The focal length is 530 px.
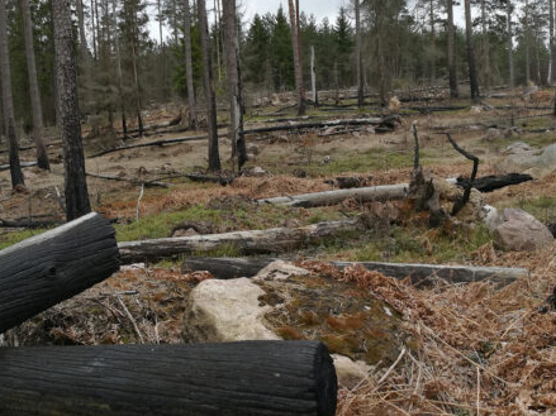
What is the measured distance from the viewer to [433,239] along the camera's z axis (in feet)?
25.1

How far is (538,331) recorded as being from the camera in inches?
152

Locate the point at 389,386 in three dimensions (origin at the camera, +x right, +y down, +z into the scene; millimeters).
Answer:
(645, 1043, 3183)

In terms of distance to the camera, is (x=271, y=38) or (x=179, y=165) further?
(x=271, y=38)

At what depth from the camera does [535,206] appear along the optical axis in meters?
9.56

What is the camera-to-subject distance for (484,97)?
104 feet

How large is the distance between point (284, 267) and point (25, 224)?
8.75 meters

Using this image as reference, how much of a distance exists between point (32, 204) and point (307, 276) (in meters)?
12.7

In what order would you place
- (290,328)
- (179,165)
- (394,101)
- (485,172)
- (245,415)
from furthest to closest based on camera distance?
1. (394,101)
2. (179,165)
3. (485,172)
4. (290,328)
5. (245,415)

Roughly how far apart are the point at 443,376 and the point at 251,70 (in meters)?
48.3

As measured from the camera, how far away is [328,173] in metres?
15.1

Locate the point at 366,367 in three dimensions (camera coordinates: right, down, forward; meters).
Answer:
(0.53, 0.97, 3.29)

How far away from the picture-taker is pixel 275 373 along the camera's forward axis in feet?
7.92

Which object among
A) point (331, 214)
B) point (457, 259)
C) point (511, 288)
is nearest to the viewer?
point (511, 288)

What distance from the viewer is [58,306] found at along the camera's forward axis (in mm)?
3803

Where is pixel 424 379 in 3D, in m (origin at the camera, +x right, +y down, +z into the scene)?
(0.88, 1.04, 3.31)

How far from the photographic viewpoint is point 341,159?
1799 centimetres

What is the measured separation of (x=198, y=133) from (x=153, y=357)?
2489 centimetres

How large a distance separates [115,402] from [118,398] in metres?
0.02

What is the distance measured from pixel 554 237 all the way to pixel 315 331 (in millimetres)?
5170

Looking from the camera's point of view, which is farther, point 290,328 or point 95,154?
point 95,154

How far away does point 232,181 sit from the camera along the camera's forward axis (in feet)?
47.6
